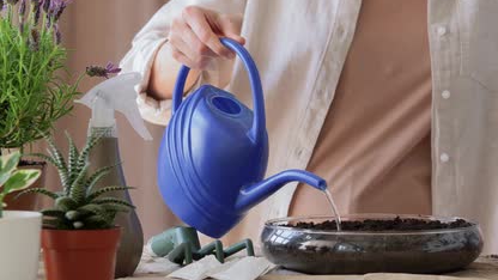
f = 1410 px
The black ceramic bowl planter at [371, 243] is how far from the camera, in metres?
1.69
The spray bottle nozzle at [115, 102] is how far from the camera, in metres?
1.74
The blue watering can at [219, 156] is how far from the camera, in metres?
1.78
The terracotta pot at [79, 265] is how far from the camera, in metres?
1.51
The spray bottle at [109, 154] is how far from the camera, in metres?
1.71
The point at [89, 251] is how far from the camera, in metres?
1.51
